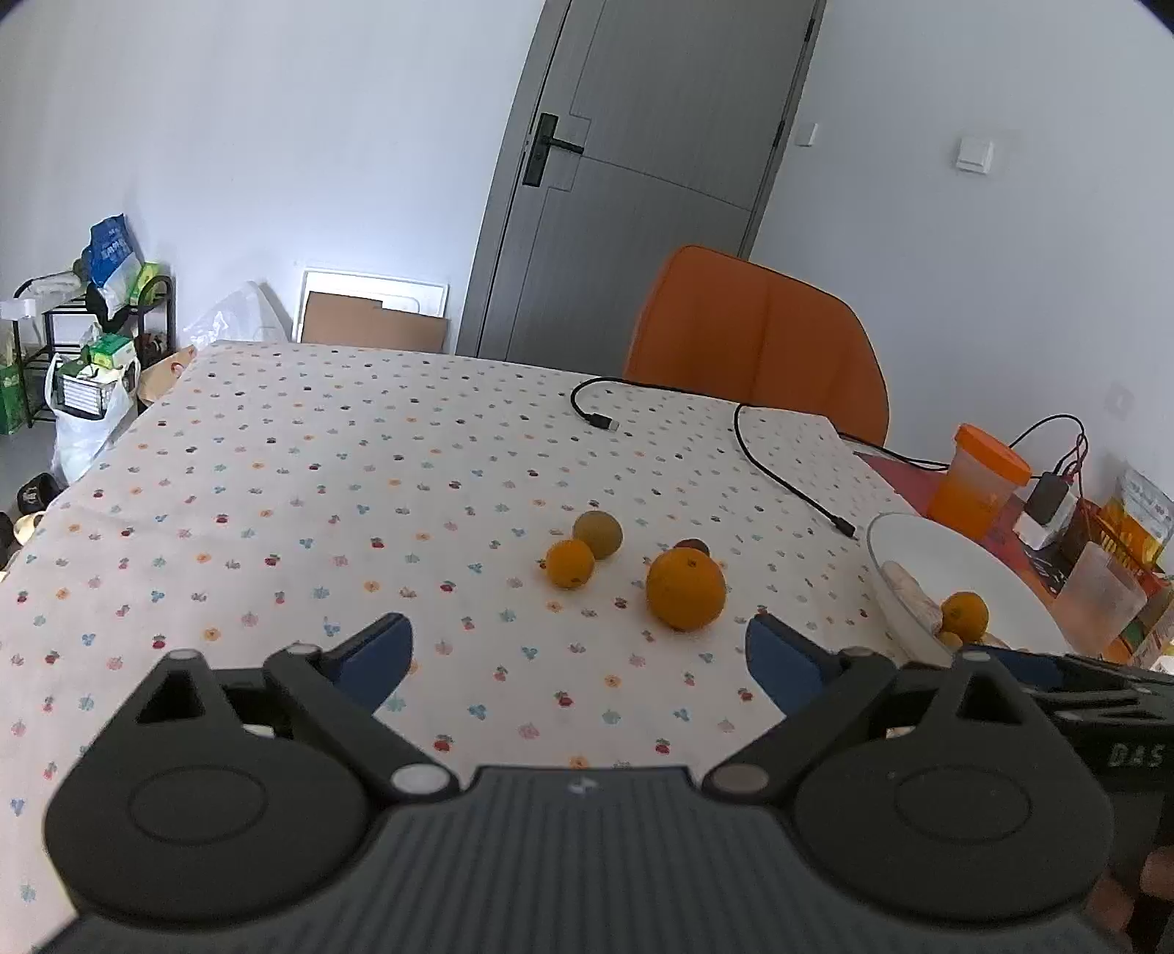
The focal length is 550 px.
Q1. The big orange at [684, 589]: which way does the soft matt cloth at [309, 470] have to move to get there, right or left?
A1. right

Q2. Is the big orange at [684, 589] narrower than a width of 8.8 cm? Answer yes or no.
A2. yes

